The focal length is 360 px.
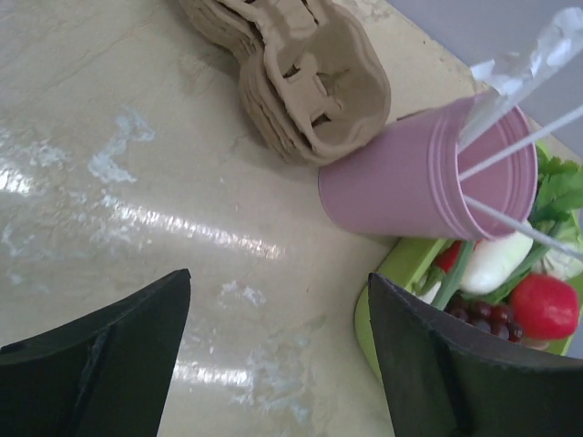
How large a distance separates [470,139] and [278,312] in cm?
22.0

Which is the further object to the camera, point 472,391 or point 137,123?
point 137,123

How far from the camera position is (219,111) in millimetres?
307

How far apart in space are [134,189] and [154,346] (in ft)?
0.64

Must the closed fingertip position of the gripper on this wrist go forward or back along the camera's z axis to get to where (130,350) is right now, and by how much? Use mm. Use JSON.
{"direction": "back", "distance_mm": 55}

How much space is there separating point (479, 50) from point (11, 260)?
543 millimetres

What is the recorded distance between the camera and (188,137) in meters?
0.29

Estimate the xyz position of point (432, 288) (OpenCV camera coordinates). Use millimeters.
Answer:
(124, 62, 326)

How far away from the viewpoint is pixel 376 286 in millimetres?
133

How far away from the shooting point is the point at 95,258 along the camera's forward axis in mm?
260

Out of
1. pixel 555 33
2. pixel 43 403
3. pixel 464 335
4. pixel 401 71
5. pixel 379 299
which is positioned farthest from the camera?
pixel 401 71

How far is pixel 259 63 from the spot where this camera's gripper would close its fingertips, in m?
0.17

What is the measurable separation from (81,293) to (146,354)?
7.47 inches

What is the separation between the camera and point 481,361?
0.06 m

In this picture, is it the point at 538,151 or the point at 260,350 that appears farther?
the point at 538,151

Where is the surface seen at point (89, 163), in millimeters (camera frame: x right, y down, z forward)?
(-152, -43, 258)

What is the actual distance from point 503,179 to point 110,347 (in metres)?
0.31

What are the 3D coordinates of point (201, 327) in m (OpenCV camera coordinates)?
(-0.081, 0.090, 0.300)

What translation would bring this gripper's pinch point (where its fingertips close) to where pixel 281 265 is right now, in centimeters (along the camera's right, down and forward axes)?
(-0.7, 1.7, 19.1)

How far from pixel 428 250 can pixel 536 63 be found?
183 millimetres

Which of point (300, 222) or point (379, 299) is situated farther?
point (300, 222)

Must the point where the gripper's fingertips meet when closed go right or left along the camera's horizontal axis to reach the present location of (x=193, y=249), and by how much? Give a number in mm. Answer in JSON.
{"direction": "left", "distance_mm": 79}

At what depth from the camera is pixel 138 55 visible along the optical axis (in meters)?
0.27

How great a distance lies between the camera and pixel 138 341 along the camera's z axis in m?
0.10

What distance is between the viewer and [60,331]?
8.3 centimetres

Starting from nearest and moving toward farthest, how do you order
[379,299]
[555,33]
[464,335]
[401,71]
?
[464,335], [379,299], [555,33], [401,71]

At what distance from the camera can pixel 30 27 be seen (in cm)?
24.0
